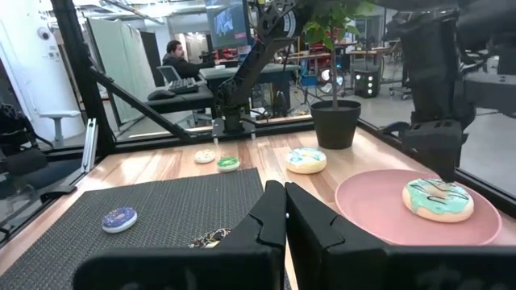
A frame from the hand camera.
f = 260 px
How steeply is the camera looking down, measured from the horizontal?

19 degrees

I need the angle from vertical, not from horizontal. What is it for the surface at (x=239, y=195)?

89 degrees

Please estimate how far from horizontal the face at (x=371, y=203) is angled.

1 degree

